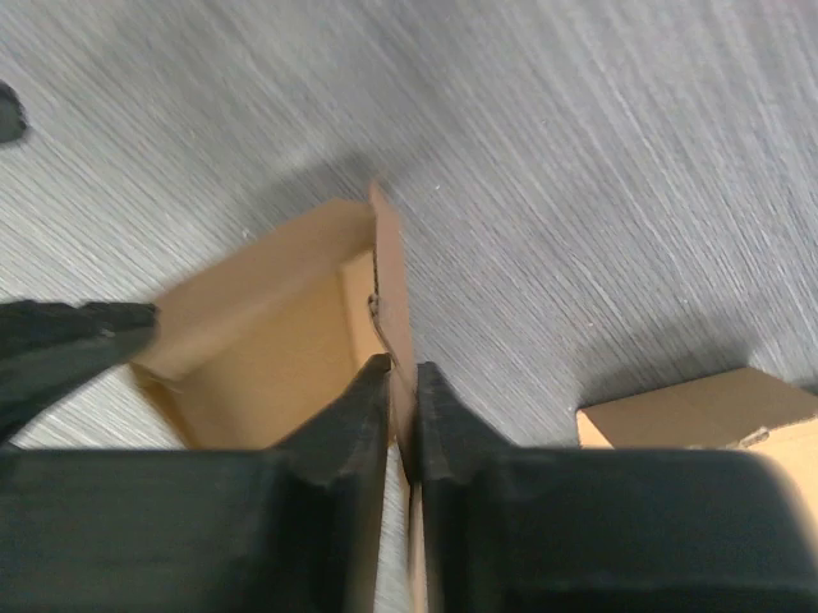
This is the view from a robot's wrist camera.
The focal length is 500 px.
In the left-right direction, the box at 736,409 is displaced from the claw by 157 mm right.
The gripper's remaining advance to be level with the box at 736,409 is 32 mm.
